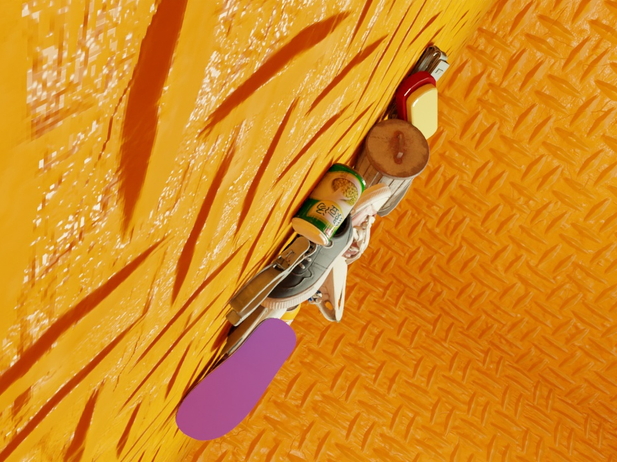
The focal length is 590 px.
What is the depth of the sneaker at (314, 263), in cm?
100.2
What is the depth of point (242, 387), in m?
1.09
